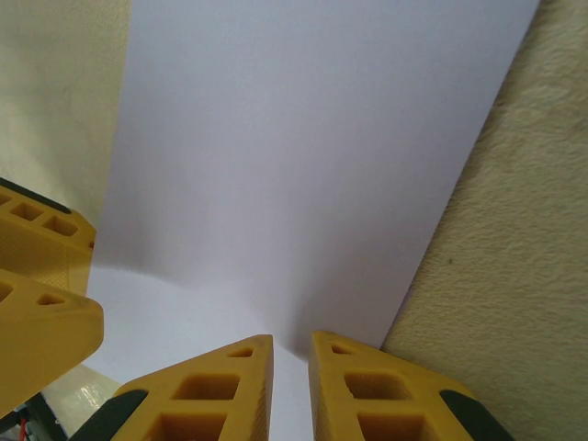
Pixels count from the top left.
| closest to lens, the spot at pixel column 276, row 405 or the sheet located at column 294, row 157 | the sheet located at column 294, row 157 |
| the sheet located at column 294, row 157 / the spot at pixel column 553, row 46 distance | 49 millimetres |
| d(the spot at pixel column 214, row 131, the spot at pixel column 448, row 249) | 64 millimetres |
| deeper object, the spot at pixel column 118, row 349 vs the spot at pixel column 317, row 194 | the spot at pixel column 118, row 349 |
| distance from camera to the spot at pixel column 214, row 131 | 95 millimetres |
| more distant: the spot at pixel column 328, row 354 or the spot at pixel column 553, row 46 | the spot at pixel column 328, row 354 |
| the spot at pixel column 448, row 249 range from camera | 66 millimetres |
| distance between the spot at pixel column 118, row 349 and the spot at pixel column 276, row 405 | 81 millimetres |
